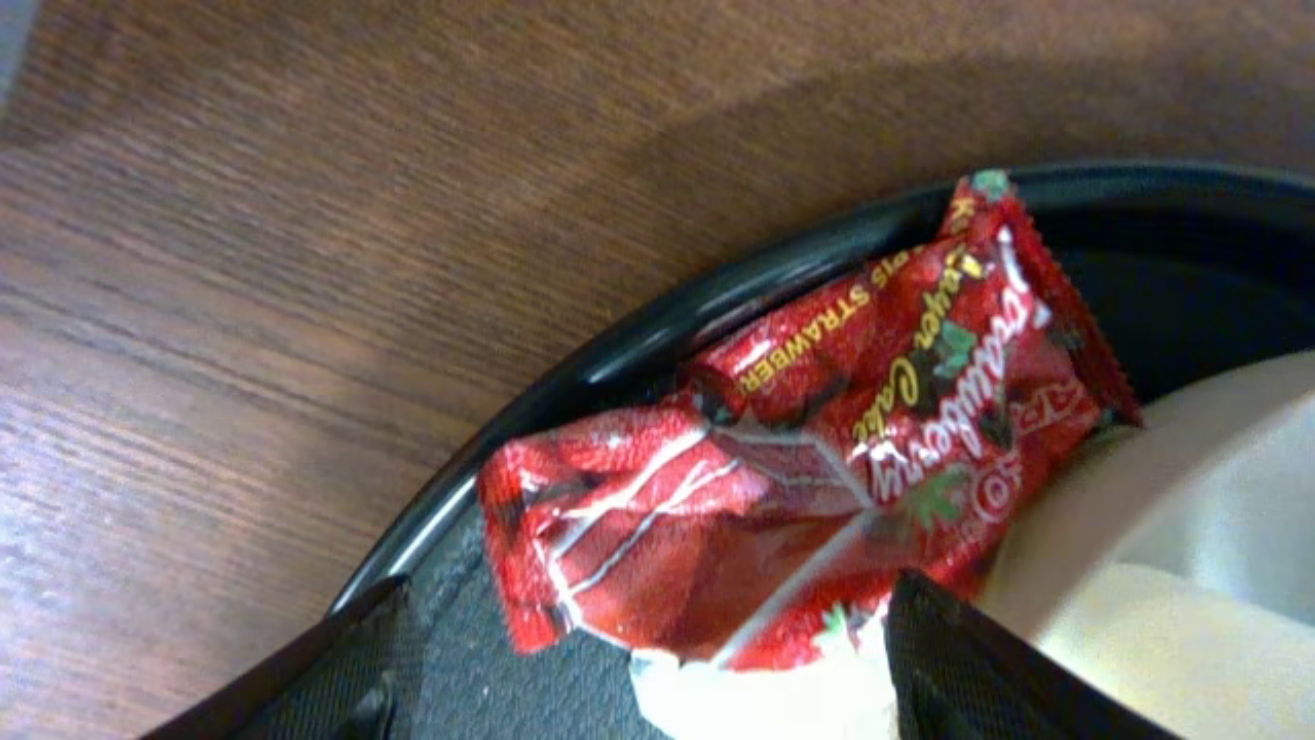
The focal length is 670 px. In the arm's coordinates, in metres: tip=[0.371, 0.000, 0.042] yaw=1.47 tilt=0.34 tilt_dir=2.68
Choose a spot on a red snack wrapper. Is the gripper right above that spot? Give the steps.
Red snack wrapper: pixel (709, 521)
Where the gripper would land: (636, 543)
Error right in the picture ≈ 0.013 m
Error up in the picture ≈ 0.004 m
Picture right, in the arm's axes = (cos(yaw), sin(yaw)) = (cos(1.47), sin(1.47)) = (0.101, 0.995)
Picture up, in the arm's axes = (-sin(yaw), cos(yaw)) = (-0.995, 0.101)
Move = error right * picture right + error up * picture up = 0.013 * (0.101, 0.995) + 0.004 * (-0.995, 0.101) = (-0.003, 0.013) m
Goal = tip + move = (0.371, 0.000) + (-0.003, 0.013) = (0.368, 0.013) m
Length of the move = sqrt((-0.003)^2 + 0.013^2) = 0.013 m
Lined up (within 0.02 m)? 0.013 < 0.02, so yes
